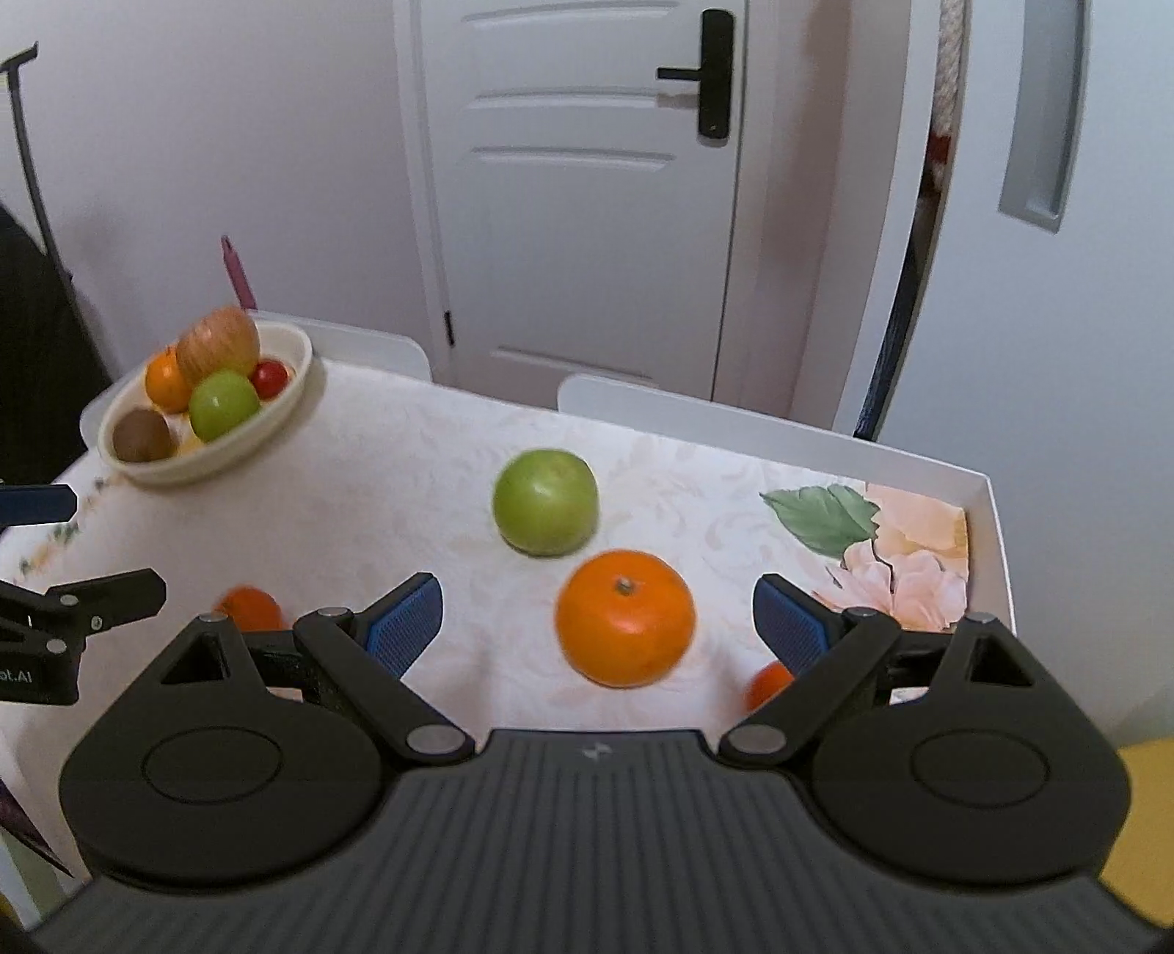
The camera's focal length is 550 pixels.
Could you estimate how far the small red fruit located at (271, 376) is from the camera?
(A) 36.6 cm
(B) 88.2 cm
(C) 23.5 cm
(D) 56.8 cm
A
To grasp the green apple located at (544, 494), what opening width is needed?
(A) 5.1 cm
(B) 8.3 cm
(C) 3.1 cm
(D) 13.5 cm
A
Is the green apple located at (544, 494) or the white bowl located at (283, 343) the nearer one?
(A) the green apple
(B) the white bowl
A
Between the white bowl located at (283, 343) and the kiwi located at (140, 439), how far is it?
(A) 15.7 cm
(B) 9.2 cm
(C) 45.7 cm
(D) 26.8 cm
A
